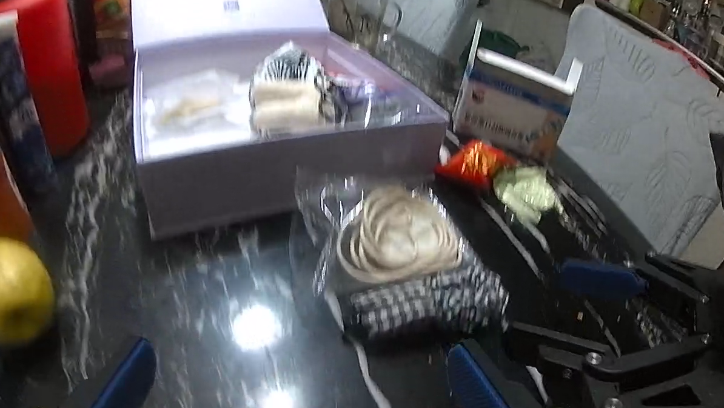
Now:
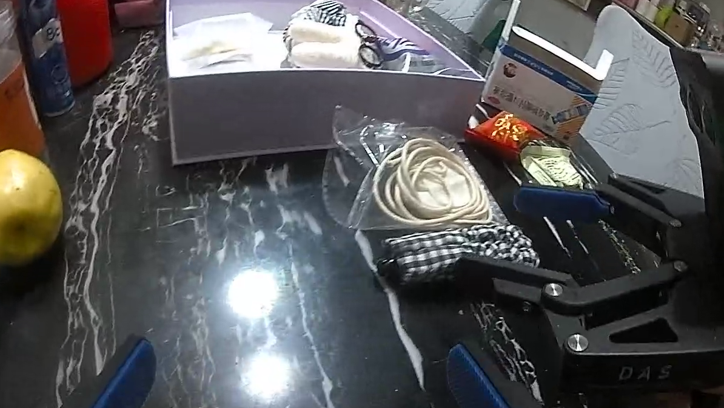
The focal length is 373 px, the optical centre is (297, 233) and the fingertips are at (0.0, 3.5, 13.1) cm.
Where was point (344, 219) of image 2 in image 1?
[310, 281]
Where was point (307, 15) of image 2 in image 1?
[268, 70]
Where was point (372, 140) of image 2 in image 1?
[332, 201]
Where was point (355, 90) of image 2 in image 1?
[316, 148]
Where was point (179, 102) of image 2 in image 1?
[149, 181]
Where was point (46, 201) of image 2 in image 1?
[37, 289]
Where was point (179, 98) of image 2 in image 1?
[149, 176]
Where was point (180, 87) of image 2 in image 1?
[148, 168]
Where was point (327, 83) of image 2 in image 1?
[287, 146]
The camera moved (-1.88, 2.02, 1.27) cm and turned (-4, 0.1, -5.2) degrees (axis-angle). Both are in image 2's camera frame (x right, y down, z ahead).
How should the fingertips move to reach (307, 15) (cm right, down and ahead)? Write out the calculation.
In image 1: (268, 70)
Lens distortion: too large to triangulate
Depth by eye ≈ 24.7 cm
Right of the camera ≈ 0.8 cm
Down from the camera ≈ -16.4 cm
Offset = (right, down, depth) − fingertips = (0.8, -16.4, 24.7) − (0.0, 3.5, 13.1) = (0.8, -19.9, 11.6) cm
Between the fingers? no
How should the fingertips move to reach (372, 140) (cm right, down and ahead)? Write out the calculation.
In image 1: (332, 201)
Lens distortion: too large to triangulate
Depth by eye ≈ 20.3 cm
Right of the camera ≈ 4.2 cm
Down from the camera ≈ -5.2 cm
Offset = (right, down, depth) − fingertips = (4.2, -5.2, 20.3) − (0.0, 3.5, 13.1) = (4.2, -8.7, 7.2) cm
Between the fingers? no
